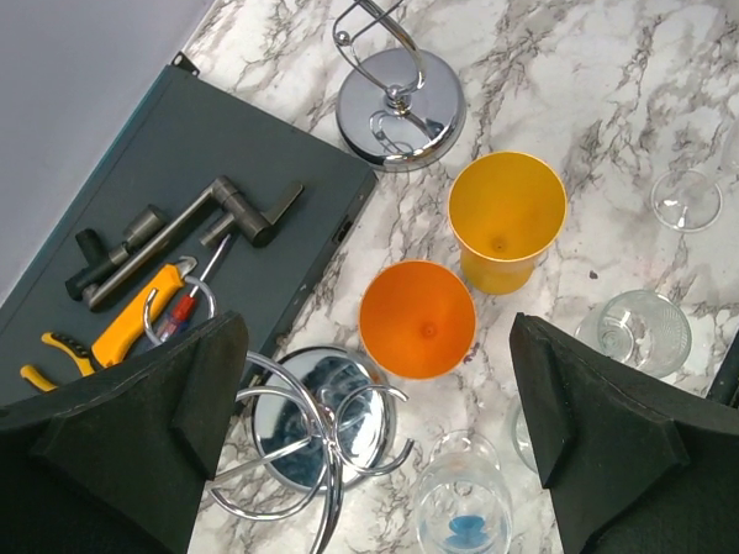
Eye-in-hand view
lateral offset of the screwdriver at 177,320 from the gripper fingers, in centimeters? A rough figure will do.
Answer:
21 cm left.
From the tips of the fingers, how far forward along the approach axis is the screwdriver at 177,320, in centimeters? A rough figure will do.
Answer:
Approx. 18 cm.
